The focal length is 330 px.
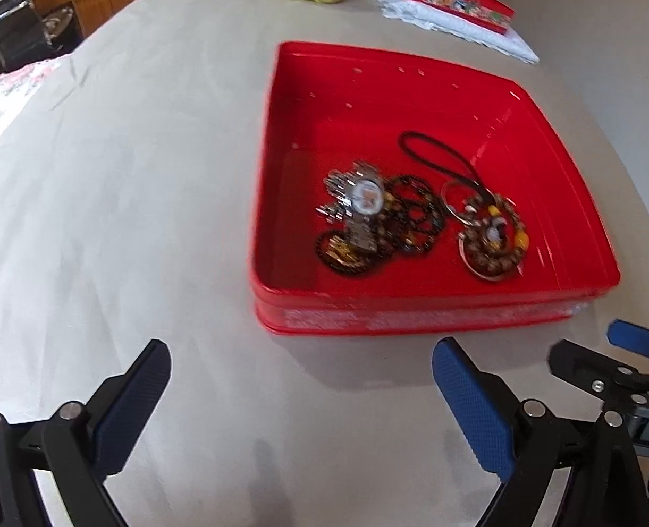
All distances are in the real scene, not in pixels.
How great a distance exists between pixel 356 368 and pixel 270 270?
0.268ft

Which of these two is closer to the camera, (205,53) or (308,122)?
(308,122)

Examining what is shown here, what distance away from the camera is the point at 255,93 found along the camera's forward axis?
0.949ft

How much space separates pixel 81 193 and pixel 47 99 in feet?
0.747

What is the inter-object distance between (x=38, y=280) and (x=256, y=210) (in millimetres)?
189

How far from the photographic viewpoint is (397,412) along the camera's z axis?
0.575 feet

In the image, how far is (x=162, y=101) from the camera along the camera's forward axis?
0.273 meters

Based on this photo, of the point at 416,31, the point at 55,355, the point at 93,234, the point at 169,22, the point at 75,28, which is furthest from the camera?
the point at 75,28

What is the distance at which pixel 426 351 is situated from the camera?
19.5 centimetres

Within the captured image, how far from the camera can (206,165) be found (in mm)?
240

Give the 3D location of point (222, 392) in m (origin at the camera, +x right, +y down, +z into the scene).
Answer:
(-0.056, 0.074, 0.168)

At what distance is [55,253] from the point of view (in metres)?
0.187

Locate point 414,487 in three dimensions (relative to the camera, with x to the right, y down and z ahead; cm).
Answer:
(5.5, 13.2, 15.4)

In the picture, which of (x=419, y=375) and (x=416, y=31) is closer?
(x=419, y=375)

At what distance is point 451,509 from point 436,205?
0.219 m

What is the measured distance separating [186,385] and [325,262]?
117 mm

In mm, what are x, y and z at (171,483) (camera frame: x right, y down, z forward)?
(-82, 126, 137)

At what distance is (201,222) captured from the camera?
0.216 meters

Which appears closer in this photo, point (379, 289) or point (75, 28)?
point (379, 289)

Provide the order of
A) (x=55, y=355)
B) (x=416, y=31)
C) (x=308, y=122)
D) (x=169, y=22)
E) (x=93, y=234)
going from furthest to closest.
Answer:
(x=416, y=31), (x=169, y=22), (x=308, y=122), (x=93, y=234), (x=55, y=355)

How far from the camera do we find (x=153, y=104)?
270mm

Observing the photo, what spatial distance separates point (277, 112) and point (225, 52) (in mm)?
196

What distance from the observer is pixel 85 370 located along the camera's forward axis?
15.7 cm
